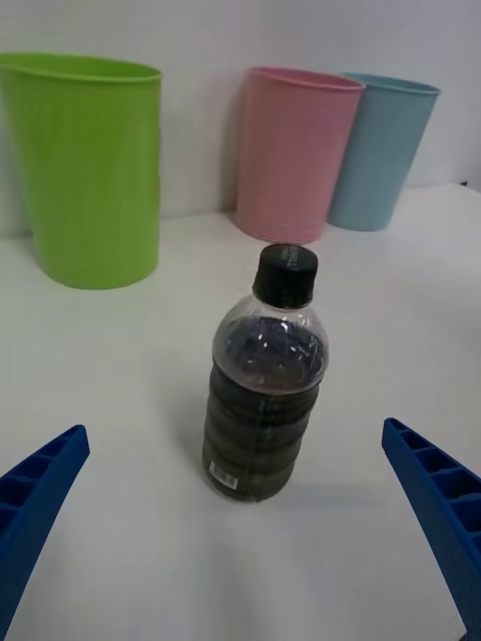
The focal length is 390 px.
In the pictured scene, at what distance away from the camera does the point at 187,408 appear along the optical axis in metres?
0.337

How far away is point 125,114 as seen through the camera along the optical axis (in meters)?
0.363

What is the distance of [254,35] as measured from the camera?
545 millimetres

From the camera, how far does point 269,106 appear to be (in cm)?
50.8

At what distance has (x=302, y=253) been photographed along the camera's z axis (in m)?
0.202

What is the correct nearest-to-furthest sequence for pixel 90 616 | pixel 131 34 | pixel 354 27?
1. pixel 90 616
2. pixel 131 34
3. pixel 354 27

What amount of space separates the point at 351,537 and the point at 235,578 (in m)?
0.084

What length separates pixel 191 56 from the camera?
522 millimetres

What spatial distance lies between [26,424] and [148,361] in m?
0.115

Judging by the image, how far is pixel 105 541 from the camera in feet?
0.817

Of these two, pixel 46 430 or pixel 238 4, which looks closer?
pixel 46 430

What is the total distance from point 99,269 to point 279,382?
0.313 meters

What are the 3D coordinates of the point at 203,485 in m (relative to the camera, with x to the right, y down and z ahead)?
(-0.026, 0.118, 0.285)

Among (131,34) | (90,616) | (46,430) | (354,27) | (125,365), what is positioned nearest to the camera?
(90,616)

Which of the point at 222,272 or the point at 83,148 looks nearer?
the point at 83,148

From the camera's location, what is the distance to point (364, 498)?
29.0 centimetres

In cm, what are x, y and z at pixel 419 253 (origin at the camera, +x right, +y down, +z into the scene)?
(29.1, -11.1, 63.4)

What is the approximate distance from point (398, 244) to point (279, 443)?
52.1cm

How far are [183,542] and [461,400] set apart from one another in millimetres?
287

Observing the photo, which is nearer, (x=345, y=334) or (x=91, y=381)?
(x=91, y=381)

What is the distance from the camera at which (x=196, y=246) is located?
57.7 centimetres

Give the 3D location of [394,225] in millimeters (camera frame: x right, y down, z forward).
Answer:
(283, -177, 716)

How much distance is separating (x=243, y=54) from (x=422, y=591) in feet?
2.097
